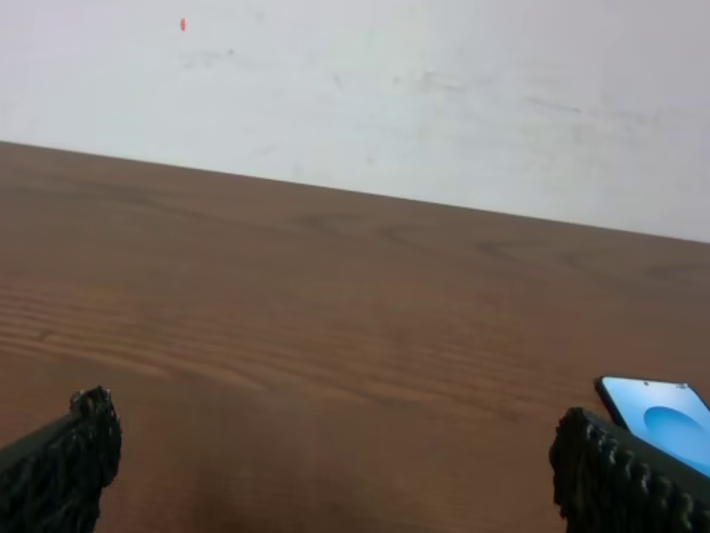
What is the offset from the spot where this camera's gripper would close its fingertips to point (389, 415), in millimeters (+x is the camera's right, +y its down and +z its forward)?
(27, 63, 220)

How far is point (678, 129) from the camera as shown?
570 mm

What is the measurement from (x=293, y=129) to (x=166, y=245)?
0.22 meters

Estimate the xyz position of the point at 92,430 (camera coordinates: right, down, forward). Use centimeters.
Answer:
(-5.1, 3.2, 9.1)

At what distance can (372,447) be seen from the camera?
0.956 feet

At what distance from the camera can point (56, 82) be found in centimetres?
55.8

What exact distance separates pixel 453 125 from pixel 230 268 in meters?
0.32

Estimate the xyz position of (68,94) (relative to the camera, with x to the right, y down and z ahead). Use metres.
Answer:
(-0.347, -0.209, 0.564)

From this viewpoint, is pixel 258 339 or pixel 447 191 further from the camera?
pixel 447 191

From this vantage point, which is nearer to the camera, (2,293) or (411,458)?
(411,458)

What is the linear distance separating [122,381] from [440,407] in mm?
210

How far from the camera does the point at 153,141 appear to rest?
590 millimetres

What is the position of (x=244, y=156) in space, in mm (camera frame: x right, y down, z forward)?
(-138, -138, 597)

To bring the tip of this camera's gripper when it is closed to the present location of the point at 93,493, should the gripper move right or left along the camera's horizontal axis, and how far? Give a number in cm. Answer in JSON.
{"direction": "left", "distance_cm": 4.7}

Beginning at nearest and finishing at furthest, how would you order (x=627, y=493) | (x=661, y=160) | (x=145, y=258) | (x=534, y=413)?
(x=627, y=493)
(x=534, y=413)
(x=145, y=258)
(x=661, y=160)

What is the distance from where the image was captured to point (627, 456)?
0.08 meters

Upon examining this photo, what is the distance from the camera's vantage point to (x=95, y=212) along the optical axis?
0.48 m

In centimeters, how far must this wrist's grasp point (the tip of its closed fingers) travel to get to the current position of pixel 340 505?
18.7

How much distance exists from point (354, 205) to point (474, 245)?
148 mm

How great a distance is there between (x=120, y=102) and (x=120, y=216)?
0.18 meters

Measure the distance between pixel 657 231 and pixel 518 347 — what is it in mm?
370

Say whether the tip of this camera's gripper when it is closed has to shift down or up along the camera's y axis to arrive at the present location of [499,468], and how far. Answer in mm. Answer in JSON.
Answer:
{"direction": "down", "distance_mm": 88}

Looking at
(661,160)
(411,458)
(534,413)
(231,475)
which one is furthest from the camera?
(661,160)

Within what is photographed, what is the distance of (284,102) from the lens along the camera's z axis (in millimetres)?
563

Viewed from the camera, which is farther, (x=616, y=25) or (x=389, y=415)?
(x=616, y=25)

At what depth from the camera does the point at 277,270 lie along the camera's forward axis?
44.1 centimetres

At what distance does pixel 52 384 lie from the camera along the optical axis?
0.29m
